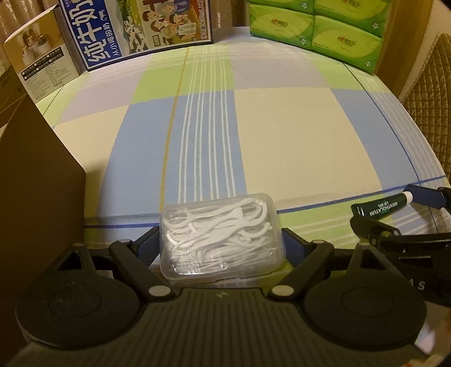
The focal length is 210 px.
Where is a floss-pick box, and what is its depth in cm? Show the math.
Position in the image: (221, 235)
Edge pixels: (159, 248), (281, 232)
Apparent span = √((281 - 159)² + (248 - 232)²) = 123 px
True span ≈ 8.3 cm
Depth = focal length · true span / apparent span = 210 · 8.3 / 123 = 14.2 cm
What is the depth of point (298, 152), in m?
0.204
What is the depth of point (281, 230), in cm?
13.8
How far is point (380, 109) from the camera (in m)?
0.241
